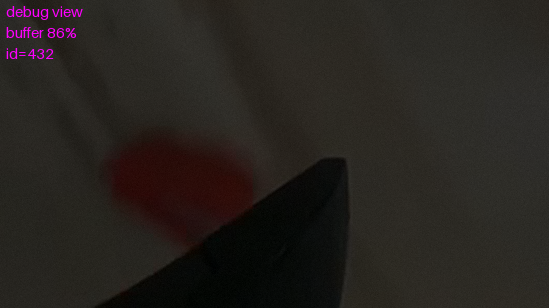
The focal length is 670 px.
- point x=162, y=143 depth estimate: 20 centimeters
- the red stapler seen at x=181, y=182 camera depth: 19 centimeters
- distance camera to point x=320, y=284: 9 centimeters
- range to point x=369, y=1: 17 centimeters
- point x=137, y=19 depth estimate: 19 centimeters
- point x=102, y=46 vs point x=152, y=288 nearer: Point x=152, y=288
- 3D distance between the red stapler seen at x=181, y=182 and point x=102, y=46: 5 centimeters
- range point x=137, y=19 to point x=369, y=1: 7 centimeters
